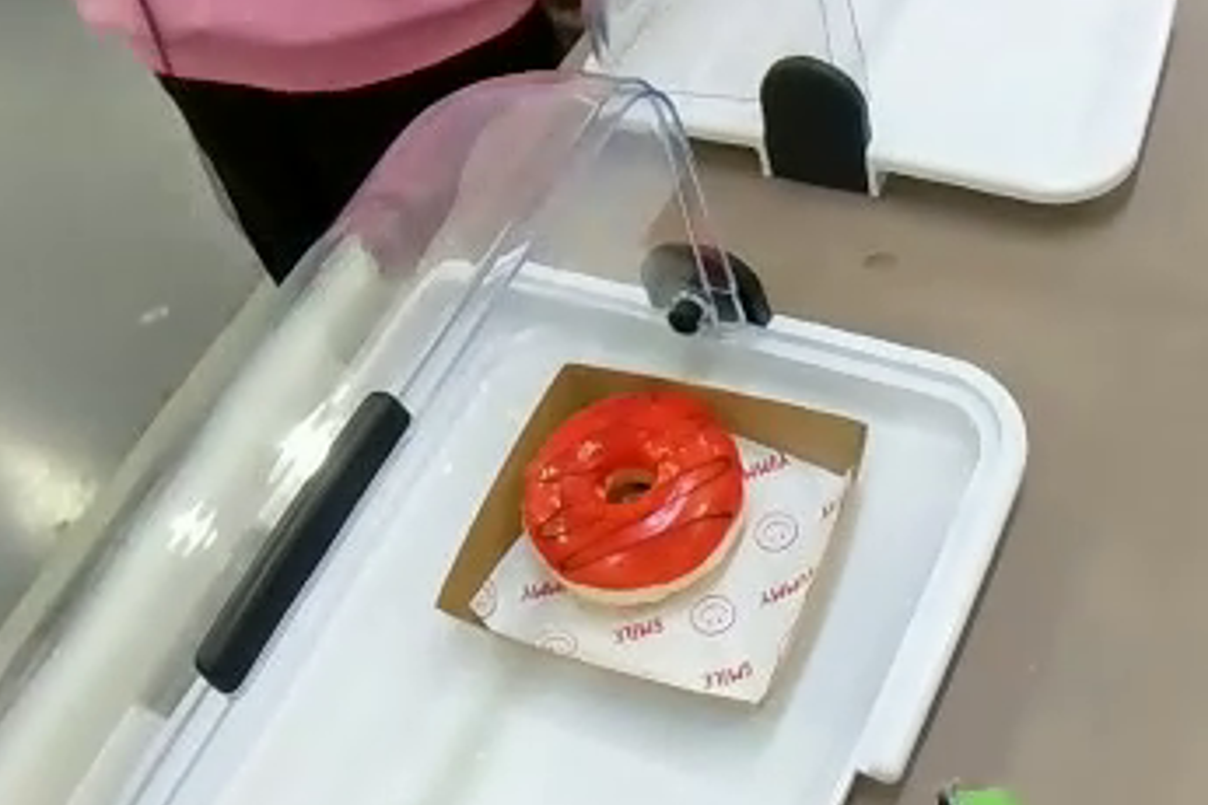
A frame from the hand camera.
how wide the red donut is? 9 cm, roughly.
